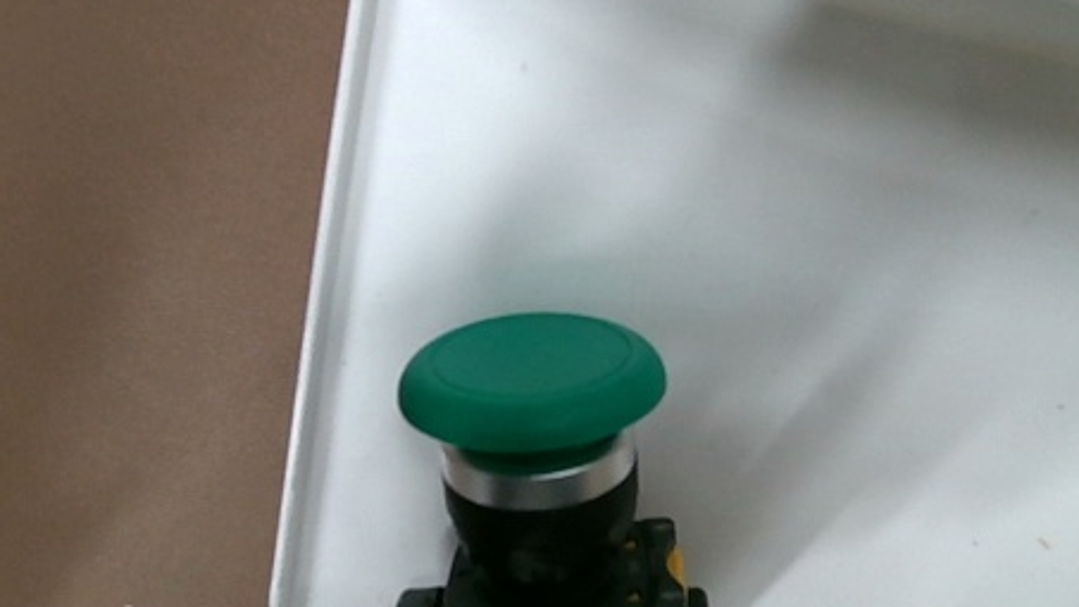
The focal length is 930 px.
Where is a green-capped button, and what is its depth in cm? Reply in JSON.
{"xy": [529, 382], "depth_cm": 13.1}
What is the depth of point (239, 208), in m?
0.230
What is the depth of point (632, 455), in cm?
13.8
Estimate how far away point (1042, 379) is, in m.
0.165
